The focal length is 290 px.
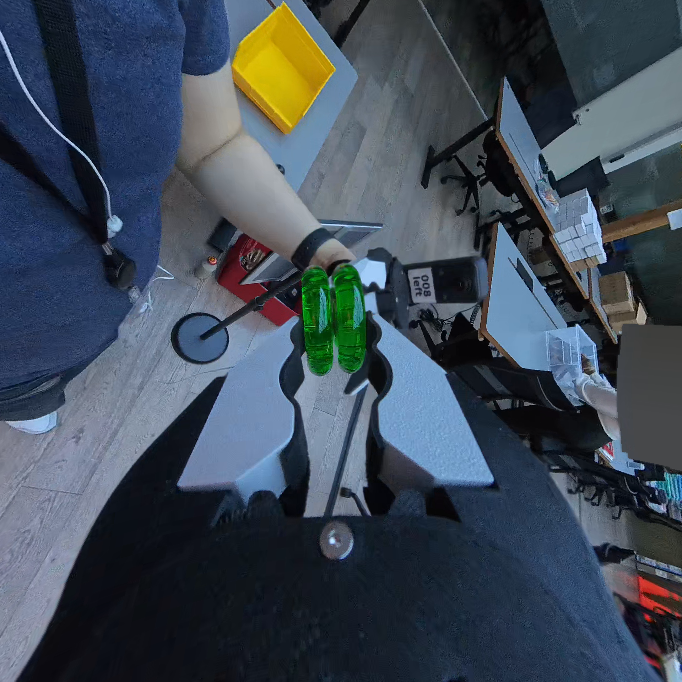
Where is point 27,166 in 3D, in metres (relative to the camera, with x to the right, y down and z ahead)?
(-0.176, -0.098, 0.161)

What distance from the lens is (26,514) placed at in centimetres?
93.5

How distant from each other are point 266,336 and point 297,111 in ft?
3.232

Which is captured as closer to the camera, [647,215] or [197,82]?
[197,82]

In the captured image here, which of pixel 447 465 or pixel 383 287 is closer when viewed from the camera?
pixel 447 465

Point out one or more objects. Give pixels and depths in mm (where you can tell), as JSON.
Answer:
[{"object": "yellow bin", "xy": [282, 66], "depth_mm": 922}, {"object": "wooden floor", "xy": [111, 406], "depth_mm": 1106}, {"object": "green yoyo", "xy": [334, 320], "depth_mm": 132}, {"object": "grey table", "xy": [321, 122], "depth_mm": 1002}, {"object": "red box", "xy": [234, 274]}]

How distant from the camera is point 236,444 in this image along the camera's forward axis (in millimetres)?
72

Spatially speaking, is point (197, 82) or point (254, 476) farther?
point (197, 82)

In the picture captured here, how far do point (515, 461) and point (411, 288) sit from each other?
27.5cm

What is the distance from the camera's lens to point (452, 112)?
11.352 ft

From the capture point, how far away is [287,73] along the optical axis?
92.9 cm

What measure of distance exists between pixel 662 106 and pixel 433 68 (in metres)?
2.982

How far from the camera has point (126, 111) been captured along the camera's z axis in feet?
0.625

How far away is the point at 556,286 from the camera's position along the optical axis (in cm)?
377.8

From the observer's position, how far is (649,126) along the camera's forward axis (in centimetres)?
378.7

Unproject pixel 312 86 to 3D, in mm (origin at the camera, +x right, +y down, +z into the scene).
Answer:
(-99, -869, 979)

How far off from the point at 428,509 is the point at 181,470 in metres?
0.057

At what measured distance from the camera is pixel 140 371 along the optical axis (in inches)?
46.47
